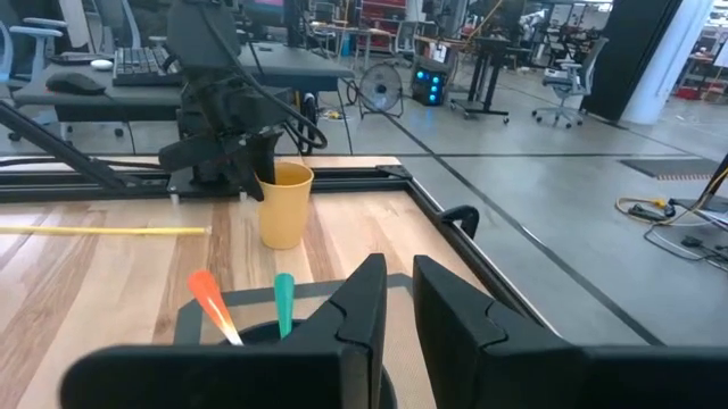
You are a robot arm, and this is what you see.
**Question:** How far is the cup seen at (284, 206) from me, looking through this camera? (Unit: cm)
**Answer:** About 48.0 centimetres.

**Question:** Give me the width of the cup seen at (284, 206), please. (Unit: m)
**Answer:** About 0.060 metres.

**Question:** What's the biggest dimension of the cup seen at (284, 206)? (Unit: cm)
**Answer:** About 12.1 centimetres.

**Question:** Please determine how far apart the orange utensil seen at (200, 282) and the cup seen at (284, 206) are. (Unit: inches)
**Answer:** About 7.8 inches.

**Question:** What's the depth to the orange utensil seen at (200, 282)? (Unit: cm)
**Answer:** About 29.4 centimetres.

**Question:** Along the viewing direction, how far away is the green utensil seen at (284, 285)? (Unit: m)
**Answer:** About 0.312 metres.

